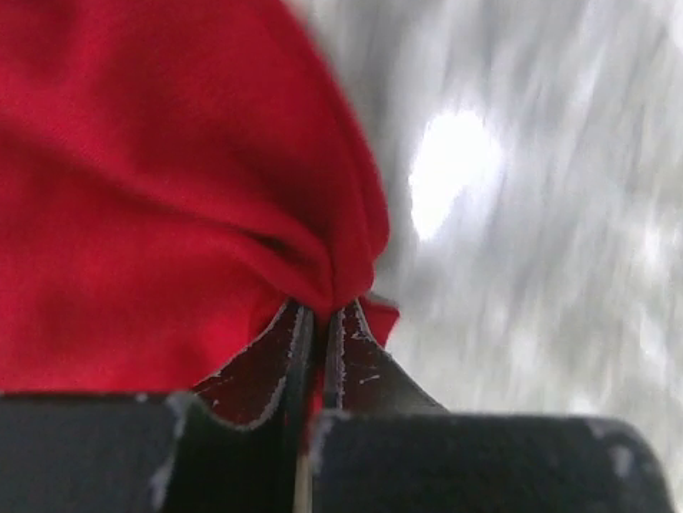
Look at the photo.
Between the spot at pixel (262,15) and the spot at pixel (503,254), the more distant from the lens is the spot at pixel (503,254).
Between the spot at pixel (251,22) and the spot at pixel (86,278), the more distant from the lens is the spot at pixel (86,278).
The spot at pixel (660,242) is at a depth of 5.9 inches.
